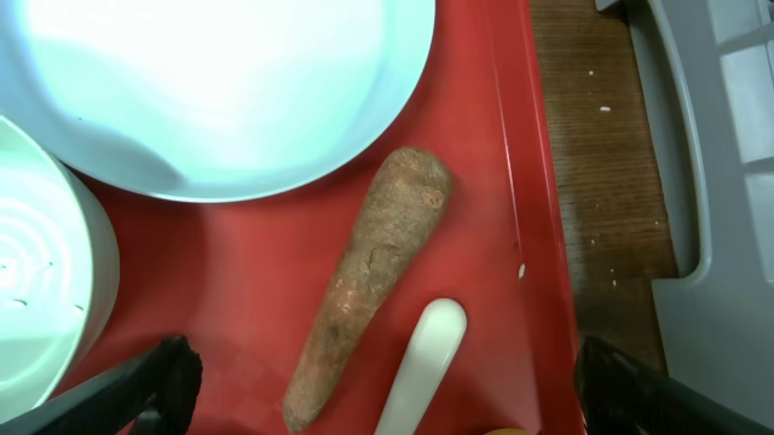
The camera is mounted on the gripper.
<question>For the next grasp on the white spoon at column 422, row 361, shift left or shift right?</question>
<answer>Right.</answer>
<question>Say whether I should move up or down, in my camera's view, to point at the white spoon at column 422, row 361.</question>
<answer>Down.</answer>
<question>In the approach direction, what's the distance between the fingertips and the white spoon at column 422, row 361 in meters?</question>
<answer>Around 0.056 m.</answer>
